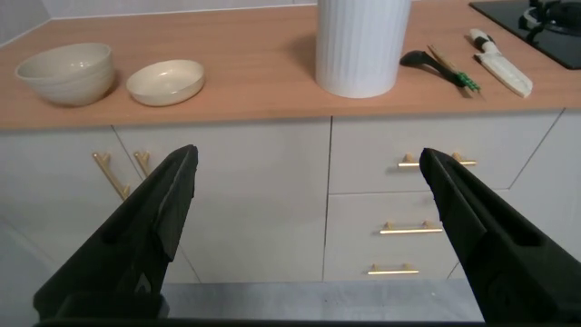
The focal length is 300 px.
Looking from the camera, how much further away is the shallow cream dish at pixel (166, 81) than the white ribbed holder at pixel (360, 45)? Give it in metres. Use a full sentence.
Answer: Along the depth axis, the shallow cream dish at pixel (166, 81) lies beyond the white ribbed holder at pixel (360, 45) by 0.121 m.
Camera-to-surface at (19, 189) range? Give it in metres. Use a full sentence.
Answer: The estimated depth of the surface at (19, 189) from the camera is 0.610 m.
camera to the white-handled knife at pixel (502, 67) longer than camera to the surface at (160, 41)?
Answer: no
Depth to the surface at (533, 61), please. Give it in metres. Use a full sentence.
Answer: Along the camera's viewing axis, the surface at (533, 61) is 0.531 m out.
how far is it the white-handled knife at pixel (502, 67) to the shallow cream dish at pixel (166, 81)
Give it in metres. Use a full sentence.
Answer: Going straight from the white-handled knife at pixel (502, 67) to the shallow cream dish at pixel (166, 81) covers 0.578 m.
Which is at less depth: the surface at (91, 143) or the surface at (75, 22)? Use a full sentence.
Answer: Out of the surface at (91, 143) and the surface at (75, 22), closest to the camera is the surface at (91, 143).
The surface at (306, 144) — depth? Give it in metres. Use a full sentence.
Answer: From the viewpoint of this photo, the surface at (306, 144) is 0.514 m away.
